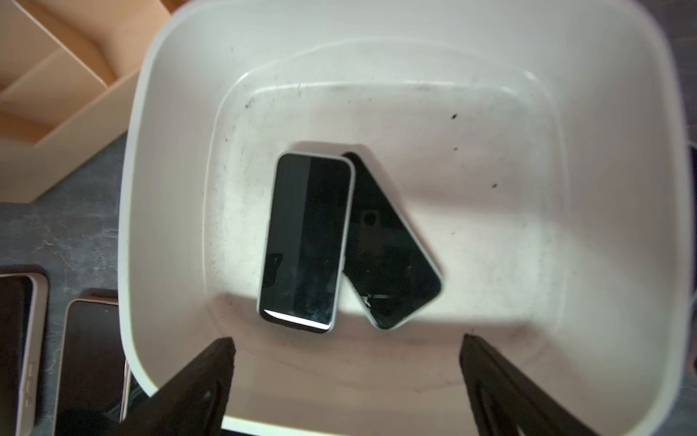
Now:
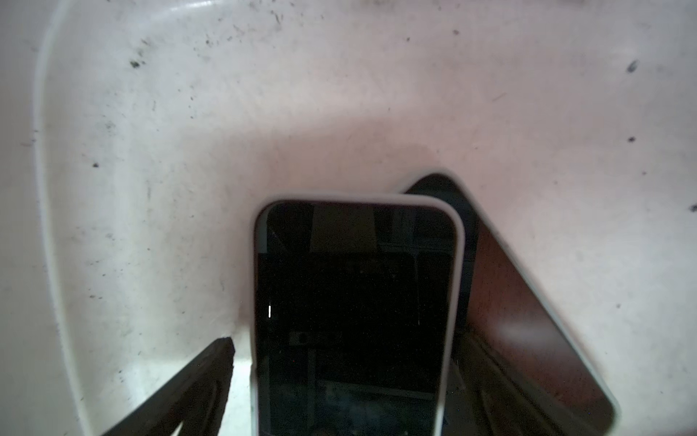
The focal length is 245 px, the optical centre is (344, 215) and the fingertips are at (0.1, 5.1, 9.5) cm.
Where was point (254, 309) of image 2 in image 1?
[273, 200]
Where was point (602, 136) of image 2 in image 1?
[439, 145]
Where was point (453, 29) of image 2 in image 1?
[369, 98]
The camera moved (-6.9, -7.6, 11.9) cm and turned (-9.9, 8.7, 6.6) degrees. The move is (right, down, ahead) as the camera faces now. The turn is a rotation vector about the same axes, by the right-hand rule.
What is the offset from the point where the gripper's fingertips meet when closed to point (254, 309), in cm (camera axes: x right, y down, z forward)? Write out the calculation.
Match in image 1: (273, 200)
Lens distortion: small
Without the rotation = (273, 200) rotated by (9.9, -8.7, -6.6) degrees = (224, 166)
Shift in y = 166 - 309 = -143 px
Pixels from centre = 166 - 215 = -49 px
Depth = (focal length * move down - pixels from centre * move ahead) / shift = (245 * (-7.6) - (-49) * 11.9) / (-143) = (-1862 - (-583.1)) / (-143) = -1278.9 / (-143) = 8.9 cm
Right of the camera ~ -3.3 cm
Down from the camera ~ 3.2 cm
From the fingertips = (right, down, depth) - fingertips = (-3.3, 3.2, 8.9) - (0.1, 5.1, 9.5) = (-3.4, -1.9, -0.6) cm
If I closed now, would that point be between the fingertips? no
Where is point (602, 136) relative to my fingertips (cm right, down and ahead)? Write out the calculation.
Match in image 1: (439, 145)
Lens distortion: small
Without the rotation = (439, 145) rotated by (9.9, -8.7, -6.6) degrees = (392, 92)
Shift in x = 392 - 602 = -210 px
Pixels from centre = 392 - 344 = 48 px
Depth = (focal length * move right - pixels from centre * move ahead) / shift = (245 * (-6.9) - 48 * 11.9) / (-210) = (-1690.5 - 571.2) / (-210) = -2261.7 / (-210) = 10.8 cm
Right of the camera ~ 11.5 cm
Down from the camera ~ -3.2 cm
From the fingertips = (right, down, depth) - fingertips = (11.5, -3.2, 10.8) - (0.1, 5.1, 9.5) = (11.4, -8.3, 1.3) cm
If I closed now, would that point be between the fingertips? no
